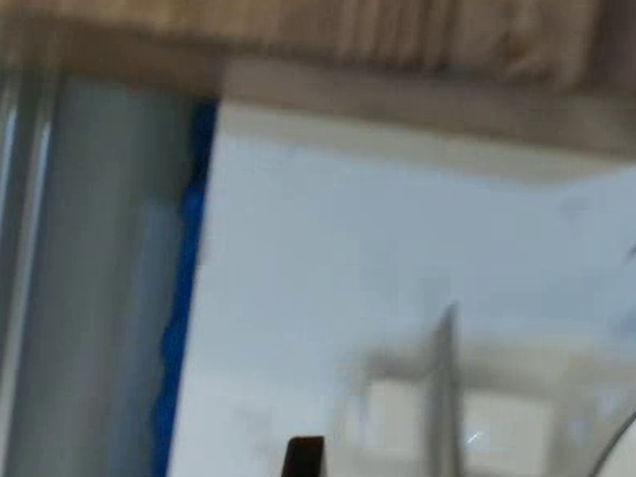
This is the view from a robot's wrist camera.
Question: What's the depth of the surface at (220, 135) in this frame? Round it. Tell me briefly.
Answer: 45 cm, roughly.

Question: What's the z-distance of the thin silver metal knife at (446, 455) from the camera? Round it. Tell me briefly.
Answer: Depth: 39 cm.

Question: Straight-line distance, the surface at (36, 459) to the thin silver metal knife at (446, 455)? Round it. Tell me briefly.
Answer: It's about 30 cm.

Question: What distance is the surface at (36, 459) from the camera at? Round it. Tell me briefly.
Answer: It's 59 cm away.

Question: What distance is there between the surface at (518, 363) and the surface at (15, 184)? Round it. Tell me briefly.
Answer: Straight line: 27 cm.

